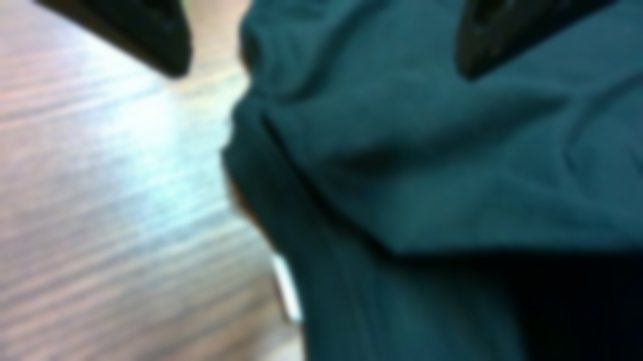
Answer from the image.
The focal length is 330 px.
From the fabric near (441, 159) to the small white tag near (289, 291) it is 107 millimeters.
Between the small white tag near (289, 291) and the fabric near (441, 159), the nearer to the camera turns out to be the small white tag.
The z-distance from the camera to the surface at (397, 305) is 131 millimeters.
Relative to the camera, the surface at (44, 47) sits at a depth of 192 millimeters.
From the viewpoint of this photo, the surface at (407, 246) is 144 millimeters away.
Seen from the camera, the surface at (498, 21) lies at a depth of 73 millimeters.
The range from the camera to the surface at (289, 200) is 153 millimeters.
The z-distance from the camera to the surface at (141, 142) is 162 millimeters.
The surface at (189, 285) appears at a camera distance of 124 millimeters.
